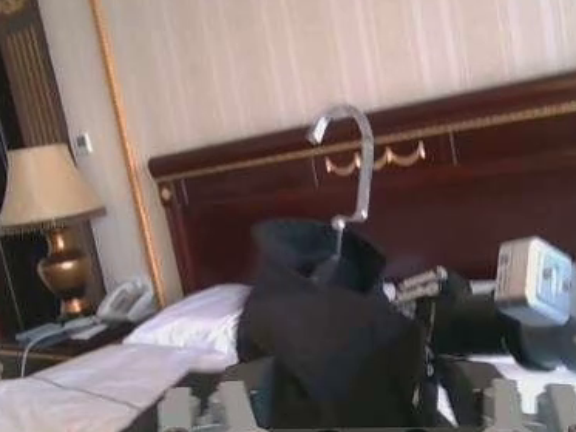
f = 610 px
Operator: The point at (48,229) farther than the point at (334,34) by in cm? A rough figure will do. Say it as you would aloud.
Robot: Sixty-eight centimetres
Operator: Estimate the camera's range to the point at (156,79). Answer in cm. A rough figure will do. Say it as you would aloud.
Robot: Two hundred forty-three centimetres
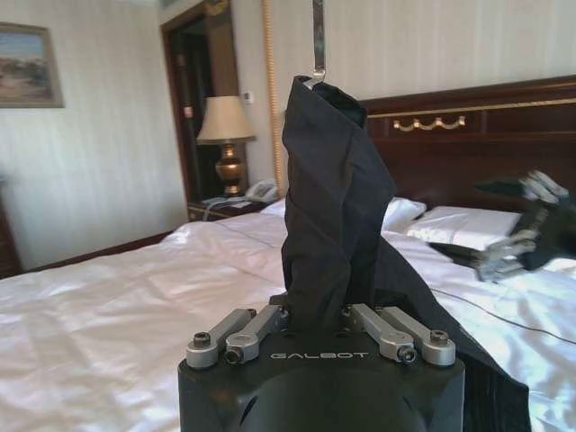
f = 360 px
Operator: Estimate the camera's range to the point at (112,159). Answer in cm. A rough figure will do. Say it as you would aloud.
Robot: Three hundred thirty-five centimetres
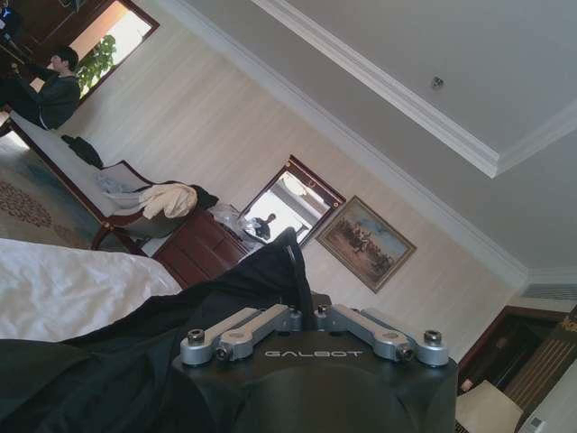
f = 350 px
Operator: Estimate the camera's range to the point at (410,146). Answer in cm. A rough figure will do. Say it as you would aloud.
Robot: Three hundred twelve centimetres
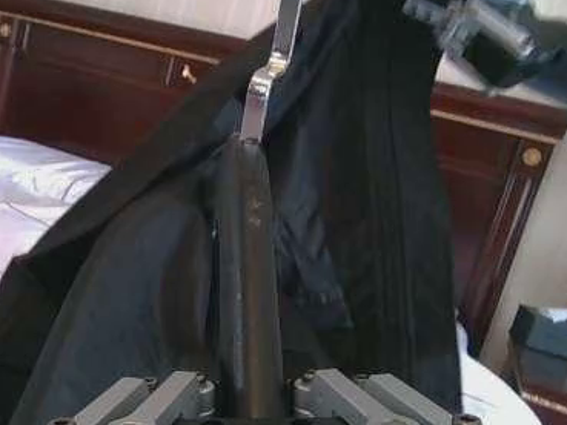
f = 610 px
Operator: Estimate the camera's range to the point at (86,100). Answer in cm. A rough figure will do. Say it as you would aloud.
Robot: Two hundred twelve centimetres
